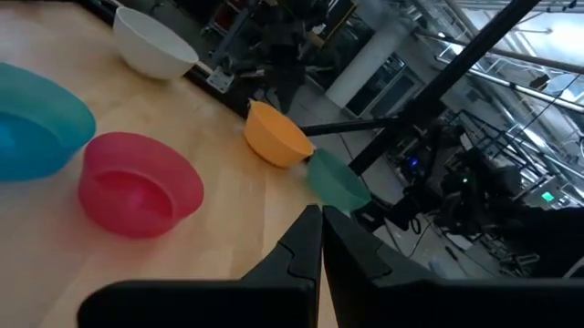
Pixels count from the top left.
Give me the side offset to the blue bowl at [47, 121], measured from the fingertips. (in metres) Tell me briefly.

For the blue bowl at [47, 121]: 0.27 metres to the left.

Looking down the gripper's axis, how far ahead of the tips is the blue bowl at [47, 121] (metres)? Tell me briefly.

About 0.21 metres along the axis.

